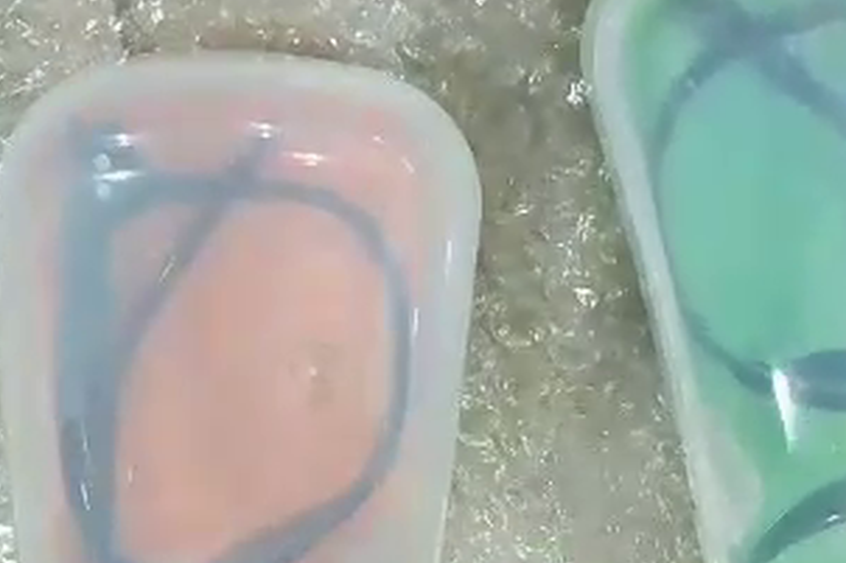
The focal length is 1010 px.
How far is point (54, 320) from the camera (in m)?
0.145
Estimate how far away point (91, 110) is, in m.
0.133
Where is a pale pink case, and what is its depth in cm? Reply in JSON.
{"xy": [233, 499], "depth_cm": 15.5}
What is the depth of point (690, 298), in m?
0.133
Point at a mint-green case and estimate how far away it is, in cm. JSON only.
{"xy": [833, 331], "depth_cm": 13.2}
